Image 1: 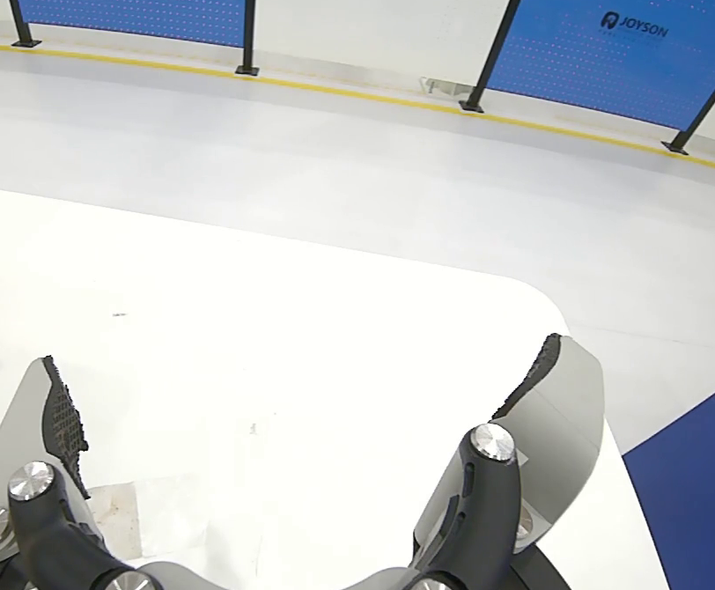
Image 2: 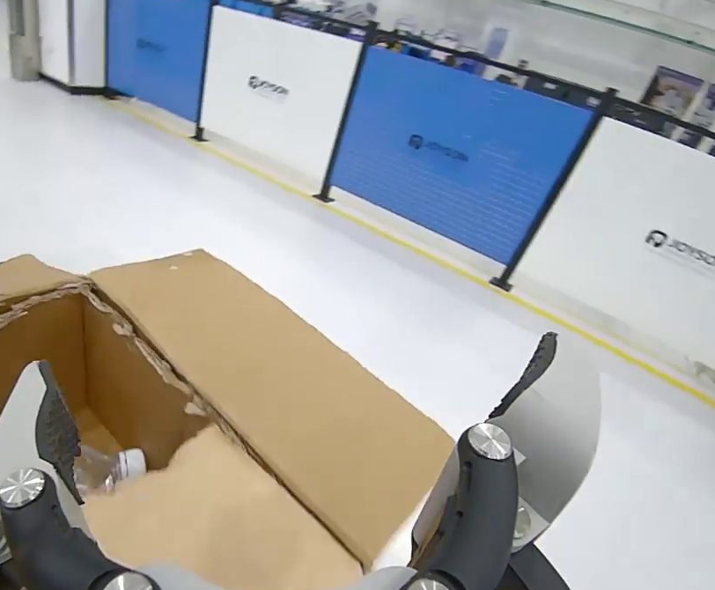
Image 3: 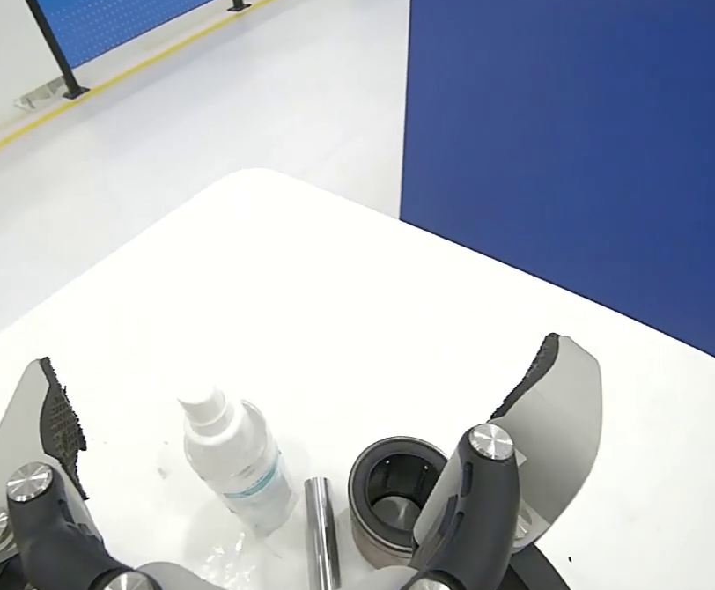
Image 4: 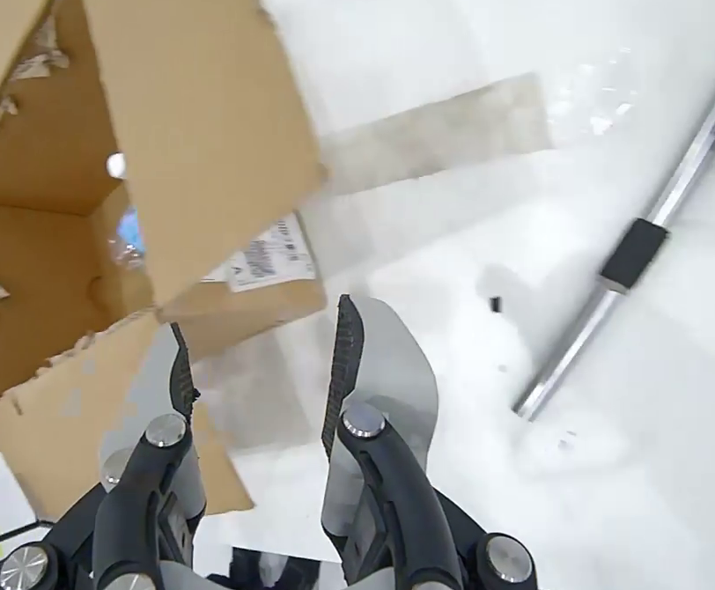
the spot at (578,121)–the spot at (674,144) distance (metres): 0.05
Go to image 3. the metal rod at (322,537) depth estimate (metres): 0.24
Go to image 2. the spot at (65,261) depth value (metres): 1.70
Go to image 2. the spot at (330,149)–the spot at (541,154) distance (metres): 1.44
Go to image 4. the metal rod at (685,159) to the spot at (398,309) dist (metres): 0.18
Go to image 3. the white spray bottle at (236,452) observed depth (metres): 0.17
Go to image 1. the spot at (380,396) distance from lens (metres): 0.37
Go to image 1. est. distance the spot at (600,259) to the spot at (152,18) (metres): 2.68
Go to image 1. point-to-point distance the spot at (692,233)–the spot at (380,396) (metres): 2.49
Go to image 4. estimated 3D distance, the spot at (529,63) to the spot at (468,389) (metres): 0.20
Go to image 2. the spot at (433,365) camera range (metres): 1.83
